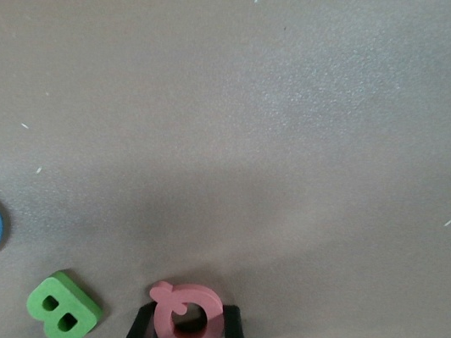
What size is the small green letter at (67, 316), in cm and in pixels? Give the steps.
Physical size ≈ 3.1 cm
Endpoints: (37, 286), (85, 334)
Size in pixels = √((85 − 37)² + (334 − 286)²) = 68 px
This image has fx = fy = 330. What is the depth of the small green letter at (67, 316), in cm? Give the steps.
Depth = focal length × physical size / size in pixels = 330 × 3.1 / 68 = 15.0 cm
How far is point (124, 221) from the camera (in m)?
0.150
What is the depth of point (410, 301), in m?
0.152
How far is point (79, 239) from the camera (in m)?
0.152
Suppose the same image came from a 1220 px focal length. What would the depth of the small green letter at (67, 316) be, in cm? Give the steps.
Depth = focal length × physical size / size in pixels = 1220 × 3.1 / 68 = 55.6 cm
